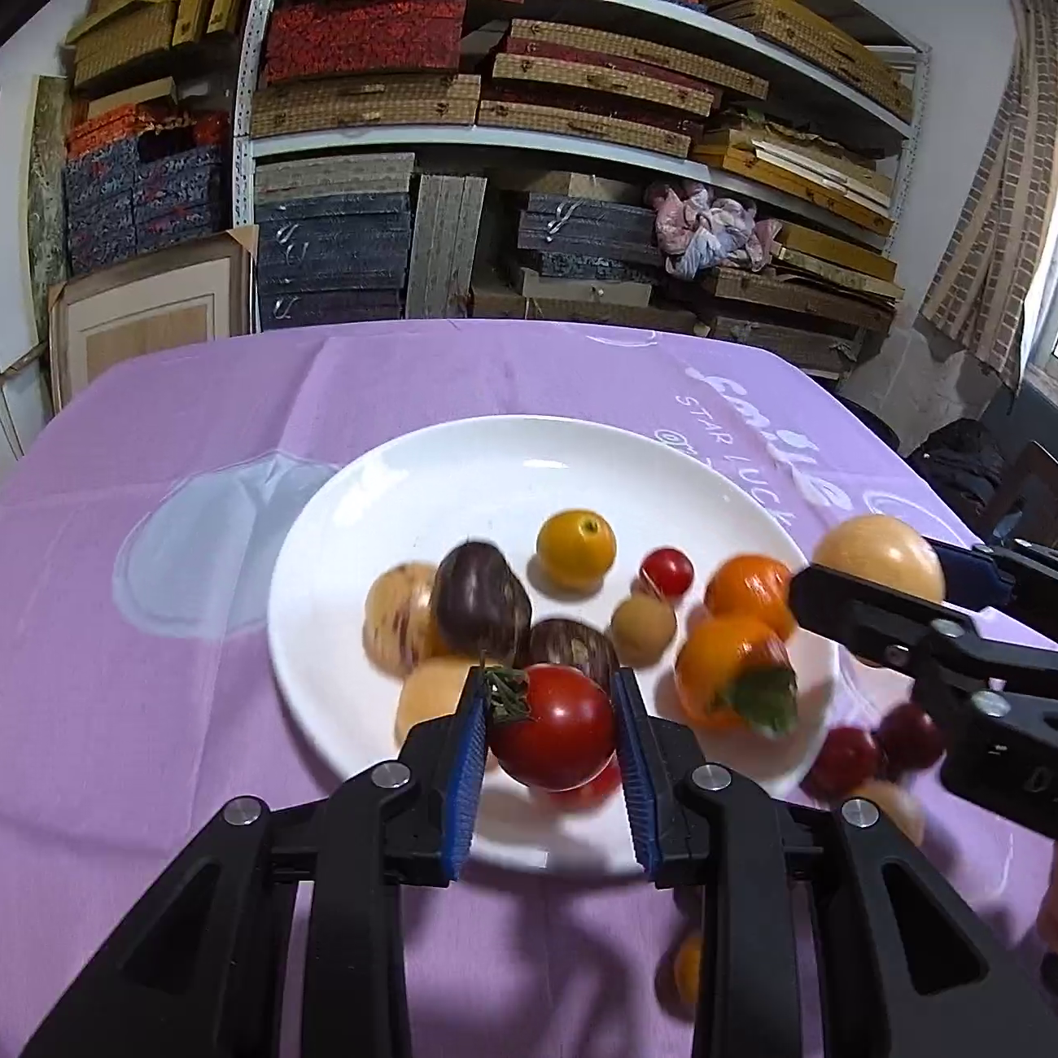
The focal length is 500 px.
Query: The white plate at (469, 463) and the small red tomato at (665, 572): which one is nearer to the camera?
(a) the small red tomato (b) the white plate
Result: a
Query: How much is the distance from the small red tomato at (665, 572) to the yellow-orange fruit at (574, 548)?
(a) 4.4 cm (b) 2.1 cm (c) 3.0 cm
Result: a
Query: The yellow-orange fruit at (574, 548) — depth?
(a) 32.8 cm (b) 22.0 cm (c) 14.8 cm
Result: b
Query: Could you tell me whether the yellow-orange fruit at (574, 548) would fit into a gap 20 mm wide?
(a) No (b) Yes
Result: a
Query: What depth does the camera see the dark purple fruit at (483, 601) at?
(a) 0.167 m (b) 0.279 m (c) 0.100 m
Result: a
